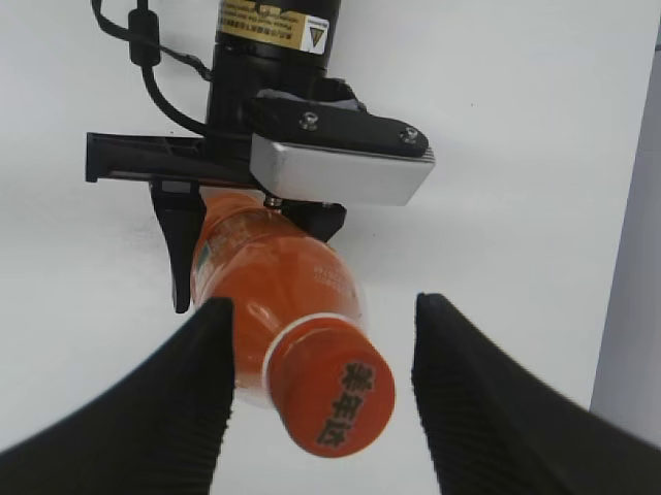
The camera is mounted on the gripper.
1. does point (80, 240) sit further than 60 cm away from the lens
nope
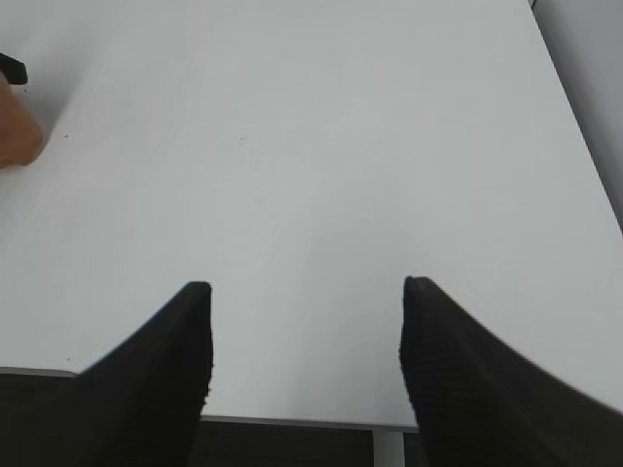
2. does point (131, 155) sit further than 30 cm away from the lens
yep
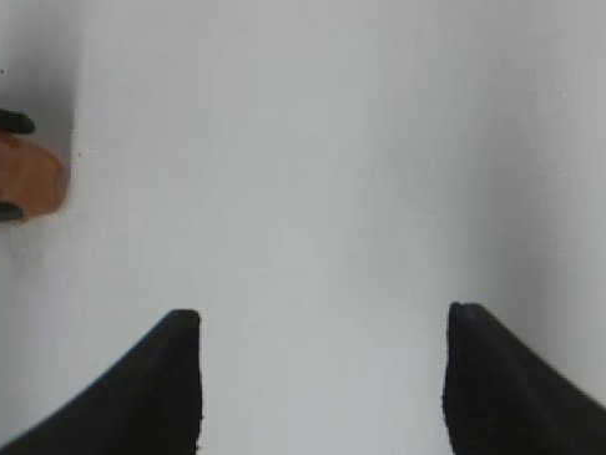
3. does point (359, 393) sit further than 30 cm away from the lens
yep
